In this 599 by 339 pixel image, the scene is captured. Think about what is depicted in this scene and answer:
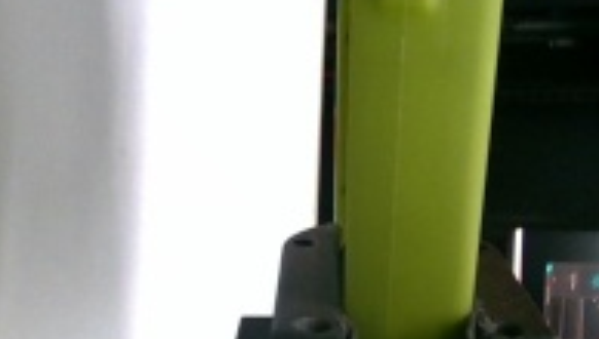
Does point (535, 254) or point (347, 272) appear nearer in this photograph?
point (347, 272)

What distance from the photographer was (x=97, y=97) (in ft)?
0.619

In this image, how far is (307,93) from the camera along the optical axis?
41.9 cm

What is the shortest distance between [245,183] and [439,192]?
0.239 m

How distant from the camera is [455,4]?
2.76 inches

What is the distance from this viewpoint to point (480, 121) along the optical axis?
0.241 ft

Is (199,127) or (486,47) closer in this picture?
(486,47)

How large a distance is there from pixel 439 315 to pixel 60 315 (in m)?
0.123

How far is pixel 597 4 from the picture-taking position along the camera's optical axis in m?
1.190

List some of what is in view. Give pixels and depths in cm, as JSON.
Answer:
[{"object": "case", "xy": [421, 93], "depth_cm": 7.2}]

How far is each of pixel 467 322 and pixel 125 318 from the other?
147 millimetres

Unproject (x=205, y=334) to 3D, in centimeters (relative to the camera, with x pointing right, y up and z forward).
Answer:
(-3.7, -6.6, 26.3)

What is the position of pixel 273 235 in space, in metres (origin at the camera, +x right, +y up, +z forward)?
(-0.014, -0.035, 0.353)

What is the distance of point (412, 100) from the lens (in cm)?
7.3

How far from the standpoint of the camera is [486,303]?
0.079 meters

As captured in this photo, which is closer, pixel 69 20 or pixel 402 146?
pixel 402 146

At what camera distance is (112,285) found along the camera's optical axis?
0.194 meters

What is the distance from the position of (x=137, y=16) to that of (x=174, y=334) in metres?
0.108
